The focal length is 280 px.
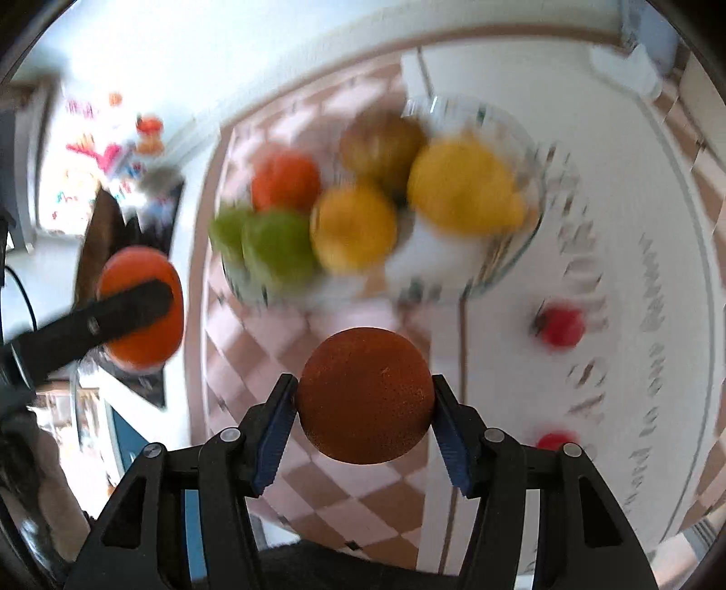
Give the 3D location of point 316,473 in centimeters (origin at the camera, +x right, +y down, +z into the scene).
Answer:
(-3.9, 14.5, 21.4)

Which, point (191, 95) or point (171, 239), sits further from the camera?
point (171, 239)

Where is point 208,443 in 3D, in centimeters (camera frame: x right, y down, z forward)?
(-4.6, 4.1, 6.8)

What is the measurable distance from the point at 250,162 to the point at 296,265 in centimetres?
21.3

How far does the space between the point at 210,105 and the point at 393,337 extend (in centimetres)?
46.6

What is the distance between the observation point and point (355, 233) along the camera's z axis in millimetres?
155

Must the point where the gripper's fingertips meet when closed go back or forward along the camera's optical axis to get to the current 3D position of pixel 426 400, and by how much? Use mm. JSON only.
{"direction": "back", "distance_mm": 32}

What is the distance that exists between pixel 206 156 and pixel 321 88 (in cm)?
23.5

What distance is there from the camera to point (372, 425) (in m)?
0.09

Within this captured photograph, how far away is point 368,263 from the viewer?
171 millimetres

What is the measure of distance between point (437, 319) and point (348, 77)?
296 millimetres

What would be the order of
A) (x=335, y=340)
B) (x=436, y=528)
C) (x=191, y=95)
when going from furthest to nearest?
1. (x=191, y=95)
2. (x=436, y=528)
3. (x=335, y=340)

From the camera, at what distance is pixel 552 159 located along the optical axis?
0.497 ft

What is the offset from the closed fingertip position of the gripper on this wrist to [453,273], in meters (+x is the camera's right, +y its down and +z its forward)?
(0.055, -0.058, 0.035)

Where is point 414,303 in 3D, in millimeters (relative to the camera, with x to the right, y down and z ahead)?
(37, -3, 192)

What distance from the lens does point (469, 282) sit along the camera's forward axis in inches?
6.00

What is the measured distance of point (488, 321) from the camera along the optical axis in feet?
0.55

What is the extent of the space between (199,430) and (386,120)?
1.274 ft

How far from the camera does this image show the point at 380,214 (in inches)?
6.22

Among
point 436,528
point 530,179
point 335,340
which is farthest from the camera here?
point 436,528

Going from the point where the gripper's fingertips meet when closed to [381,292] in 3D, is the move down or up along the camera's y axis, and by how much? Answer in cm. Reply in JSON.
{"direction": "up", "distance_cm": 4.7}

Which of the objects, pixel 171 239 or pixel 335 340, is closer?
pixel 335 340

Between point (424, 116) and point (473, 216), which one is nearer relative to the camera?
point (473, 216)

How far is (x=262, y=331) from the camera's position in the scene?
255mm

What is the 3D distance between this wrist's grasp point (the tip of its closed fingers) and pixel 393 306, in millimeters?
83

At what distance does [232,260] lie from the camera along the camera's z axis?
0.739 ft

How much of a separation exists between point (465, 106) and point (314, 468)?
12.49 inches
